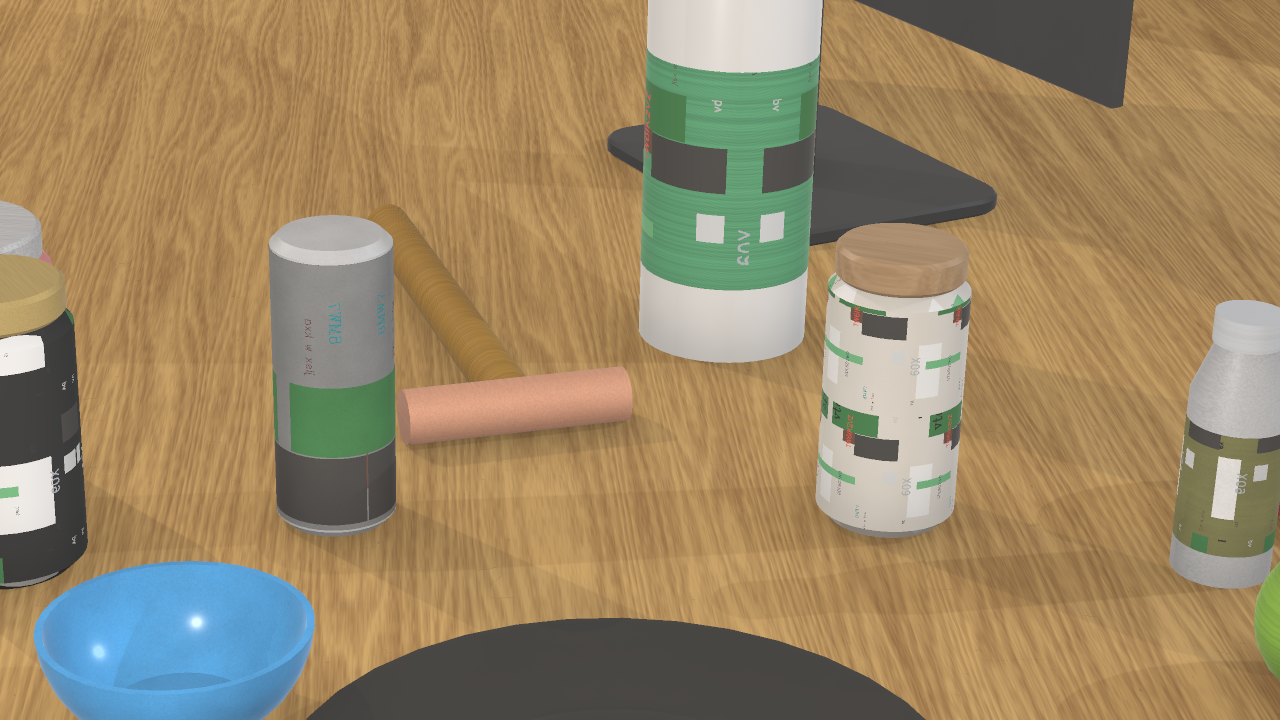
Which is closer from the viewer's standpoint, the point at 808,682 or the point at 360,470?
the point at 808,682

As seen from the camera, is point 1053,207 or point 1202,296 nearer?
point 1202,296

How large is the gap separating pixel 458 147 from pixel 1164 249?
451 mm

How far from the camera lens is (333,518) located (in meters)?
1.125

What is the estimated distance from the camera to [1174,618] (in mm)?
1084

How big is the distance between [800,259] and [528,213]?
0.831 feet

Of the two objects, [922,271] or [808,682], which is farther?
[922,271]

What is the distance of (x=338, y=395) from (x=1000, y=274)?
1.611 ft

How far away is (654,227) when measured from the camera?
1321mm

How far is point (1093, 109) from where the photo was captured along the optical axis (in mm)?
1758

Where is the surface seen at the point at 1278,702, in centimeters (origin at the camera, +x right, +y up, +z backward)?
(25.3, -13.6, -102.2)

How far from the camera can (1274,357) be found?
1.081m

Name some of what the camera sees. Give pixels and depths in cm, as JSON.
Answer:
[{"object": "bowl", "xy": [175, 643], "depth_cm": 101.6}, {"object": "jar", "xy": [893, 379], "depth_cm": 111.1}]

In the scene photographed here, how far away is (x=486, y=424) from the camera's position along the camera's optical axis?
1.222m

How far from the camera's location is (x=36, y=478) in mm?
1061

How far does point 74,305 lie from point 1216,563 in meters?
0.624

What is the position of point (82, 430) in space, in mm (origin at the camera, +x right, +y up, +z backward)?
(-266, -34, -1229)

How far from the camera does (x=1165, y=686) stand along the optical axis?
3.382 ft
